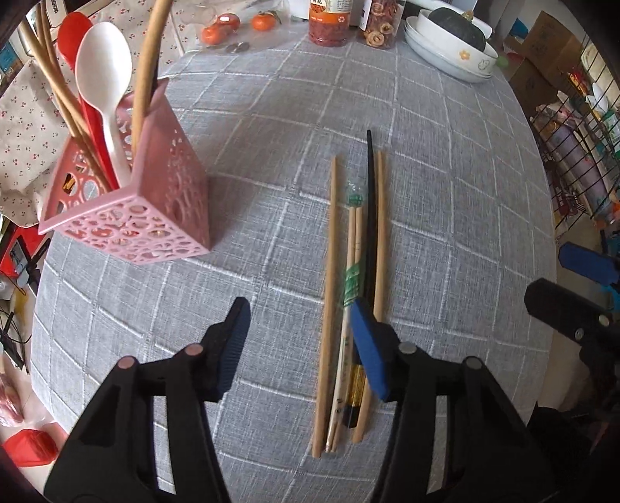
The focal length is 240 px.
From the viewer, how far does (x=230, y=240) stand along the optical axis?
170mm

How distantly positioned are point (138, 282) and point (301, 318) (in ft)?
0.430

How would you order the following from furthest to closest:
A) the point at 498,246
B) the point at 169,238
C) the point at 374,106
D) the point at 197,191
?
the point at 374,106, the point at 498,246, the point at 197,191, the point at 169,238

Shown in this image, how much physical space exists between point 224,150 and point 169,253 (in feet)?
0.330

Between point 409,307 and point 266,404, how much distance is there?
0.126 metres

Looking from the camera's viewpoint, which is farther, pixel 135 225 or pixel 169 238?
pixel 169 238

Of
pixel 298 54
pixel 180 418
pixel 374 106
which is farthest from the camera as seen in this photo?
pixel 298 54

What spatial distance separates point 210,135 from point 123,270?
0.145 metres

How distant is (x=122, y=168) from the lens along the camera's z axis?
0.337 ft

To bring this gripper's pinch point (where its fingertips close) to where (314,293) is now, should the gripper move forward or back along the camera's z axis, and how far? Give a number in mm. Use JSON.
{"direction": "forward", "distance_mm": 31}

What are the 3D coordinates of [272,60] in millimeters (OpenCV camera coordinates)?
(-33, -232, 234)

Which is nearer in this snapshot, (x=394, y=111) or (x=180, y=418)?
(x=180, y=418)

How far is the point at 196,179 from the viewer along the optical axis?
0.152 meters

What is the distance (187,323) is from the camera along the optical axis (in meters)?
0.152

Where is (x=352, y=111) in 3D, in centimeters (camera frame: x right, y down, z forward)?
(5.3, -13.4, 21.0)

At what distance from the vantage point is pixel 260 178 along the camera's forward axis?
0.184 meters

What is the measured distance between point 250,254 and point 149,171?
9.8 cm

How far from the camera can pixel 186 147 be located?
134 mm

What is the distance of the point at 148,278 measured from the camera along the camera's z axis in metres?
0.159

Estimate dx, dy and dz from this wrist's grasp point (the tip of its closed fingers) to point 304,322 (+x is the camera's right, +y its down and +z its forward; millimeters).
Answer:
(4, 19, 25)

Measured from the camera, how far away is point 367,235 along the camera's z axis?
0.172m

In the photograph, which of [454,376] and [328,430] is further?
[328,430]

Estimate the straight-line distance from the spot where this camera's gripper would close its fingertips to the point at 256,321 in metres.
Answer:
0.042

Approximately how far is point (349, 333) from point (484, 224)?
171 mm

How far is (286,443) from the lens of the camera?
5.09 inches

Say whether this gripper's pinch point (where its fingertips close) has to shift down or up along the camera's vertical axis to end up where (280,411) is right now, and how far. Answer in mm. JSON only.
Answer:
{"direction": "down", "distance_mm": 84}

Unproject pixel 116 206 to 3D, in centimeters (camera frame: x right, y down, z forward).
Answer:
(-7.6, -1.5, 7.7)
